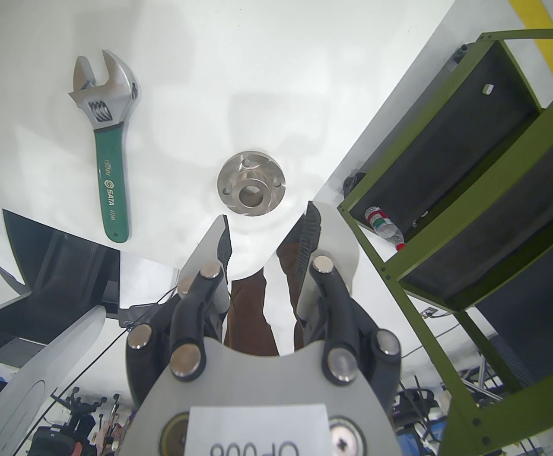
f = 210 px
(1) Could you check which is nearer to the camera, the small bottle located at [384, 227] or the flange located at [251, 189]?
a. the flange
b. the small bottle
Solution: a.
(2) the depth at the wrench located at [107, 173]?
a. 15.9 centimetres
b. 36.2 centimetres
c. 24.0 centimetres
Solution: a.
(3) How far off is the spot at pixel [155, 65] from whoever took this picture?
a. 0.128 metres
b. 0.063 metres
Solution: a.
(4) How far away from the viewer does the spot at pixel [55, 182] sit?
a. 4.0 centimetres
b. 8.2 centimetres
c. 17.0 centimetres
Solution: c.
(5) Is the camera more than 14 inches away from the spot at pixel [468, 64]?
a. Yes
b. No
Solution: a.
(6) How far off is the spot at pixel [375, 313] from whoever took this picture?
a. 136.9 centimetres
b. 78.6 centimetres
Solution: a.
